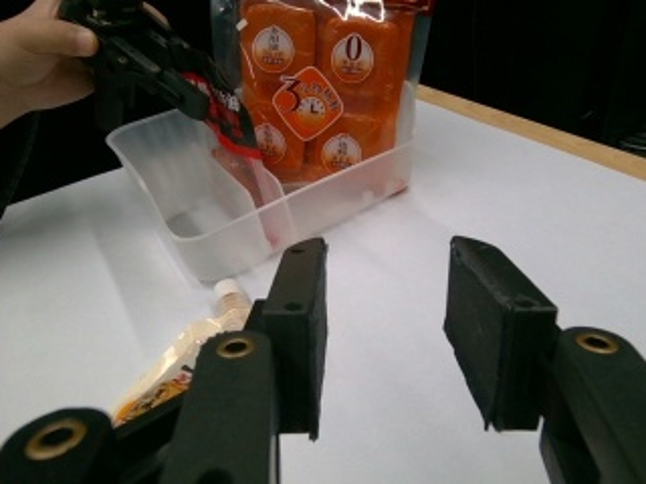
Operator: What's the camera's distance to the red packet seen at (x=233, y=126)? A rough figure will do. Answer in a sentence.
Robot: It's 316 mm away.
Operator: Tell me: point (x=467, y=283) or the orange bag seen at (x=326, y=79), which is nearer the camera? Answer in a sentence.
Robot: Point (x=467, y=283) is the nearer one.
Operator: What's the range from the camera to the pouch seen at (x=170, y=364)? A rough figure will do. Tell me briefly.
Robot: Somewhere near 281 mm.
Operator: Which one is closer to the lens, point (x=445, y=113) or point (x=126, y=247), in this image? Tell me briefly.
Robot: Point (x=126, y=247), I think.
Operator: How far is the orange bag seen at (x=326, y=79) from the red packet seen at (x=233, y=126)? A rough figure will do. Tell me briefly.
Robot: ~101 mm
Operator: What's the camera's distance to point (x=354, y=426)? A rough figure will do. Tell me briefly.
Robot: 233 mm from the camera.
